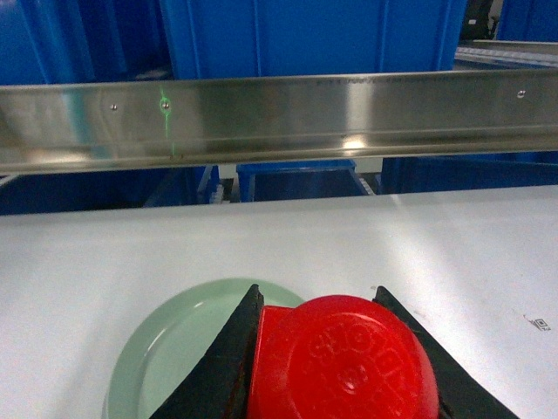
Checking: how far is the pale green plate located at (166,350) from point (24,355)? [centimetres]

13.0 cm

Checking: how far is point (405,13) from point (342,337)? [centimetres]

39.4 cm

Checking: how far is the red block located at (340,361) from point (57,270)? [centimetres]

43.4 cm

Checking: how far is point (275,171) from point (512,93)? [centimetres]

79.4 cm

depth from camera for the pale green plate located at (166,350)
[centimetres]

30.8 cm

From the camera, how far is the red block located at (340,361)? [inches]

2.5 in

